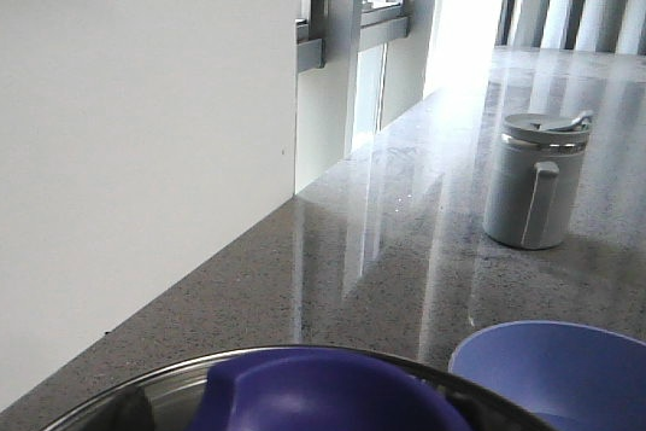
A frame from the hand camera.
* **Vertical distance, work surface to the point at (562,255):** 0 inches
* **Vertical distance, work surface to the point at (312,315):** 0 inches
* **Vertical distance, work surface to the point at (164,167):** 4 inches
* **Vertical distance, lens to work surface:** 11 inches
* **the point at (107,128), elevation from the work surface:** 6 inches
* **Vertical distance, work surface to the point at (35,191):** 5 inches
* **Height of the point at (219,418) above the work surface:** 8 inches
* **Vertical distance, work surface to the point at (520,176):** 3 inches
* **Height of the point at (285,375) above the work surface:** 8 inches
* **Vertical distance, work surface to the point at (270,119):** 4 inches
